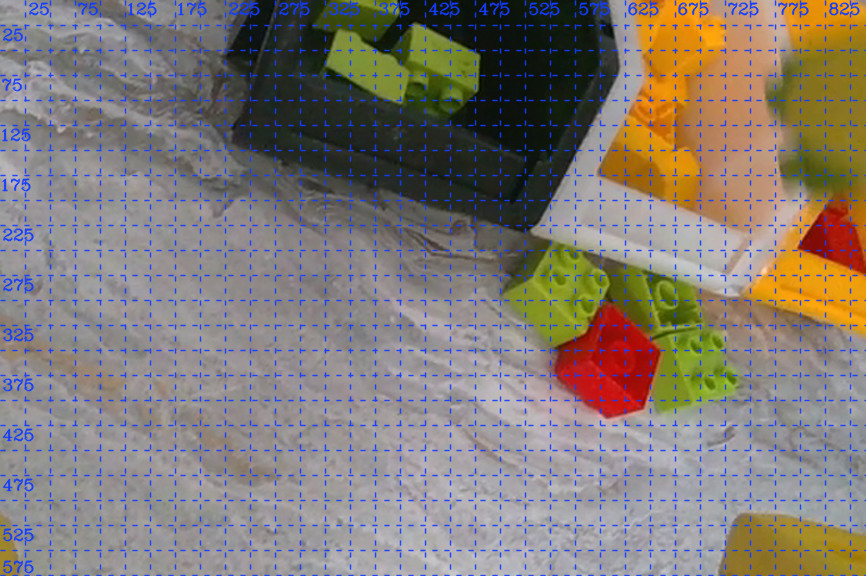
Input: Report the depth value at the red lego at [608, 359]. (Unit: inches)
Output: 10.6
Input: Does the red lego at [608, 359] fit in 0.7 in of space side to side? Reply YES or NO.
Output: NO
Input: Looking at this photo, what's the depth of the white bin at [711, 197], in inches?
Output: 13.2
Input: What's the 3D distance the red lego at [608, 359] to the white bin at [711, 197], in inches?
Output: 4.7
